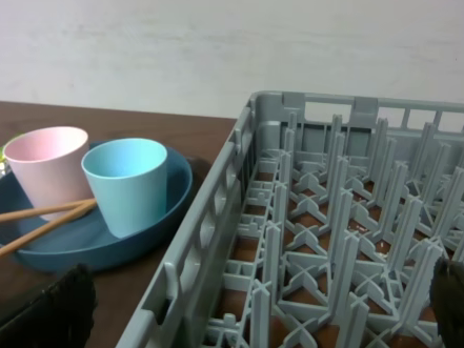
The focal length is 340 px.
The tray @ x=295, y=216: still ahead of the fingertips after they advance 20 inches in the direction they face? True or false? Answer: false
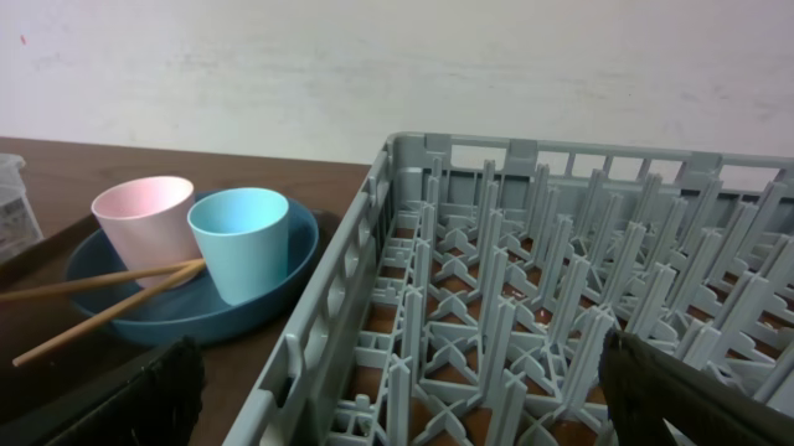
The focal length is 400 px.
The blue plate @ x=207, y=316: still ahead of the fingertips after they advance 10 inches in the direction they face? True or false? Answer: false
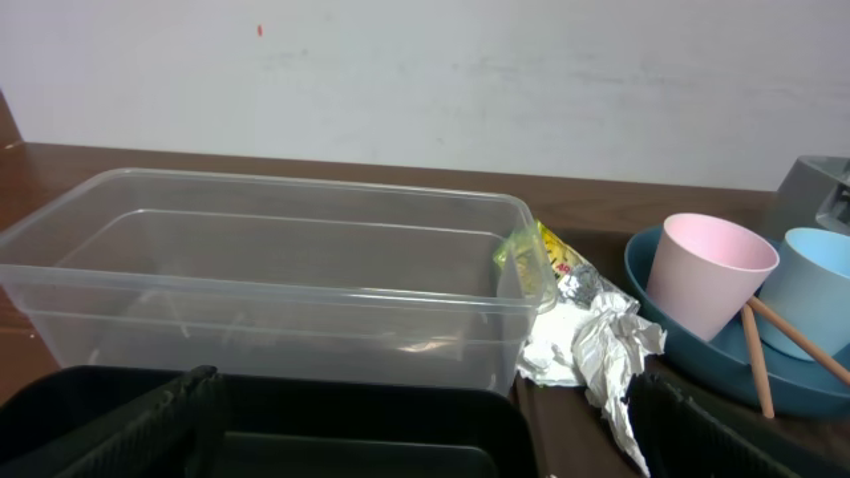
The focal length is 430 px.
The white tissue @ x=589, y=347: still ahead of the fingertips after they advance 3 inches in the direction they face? True or false? Answer: true
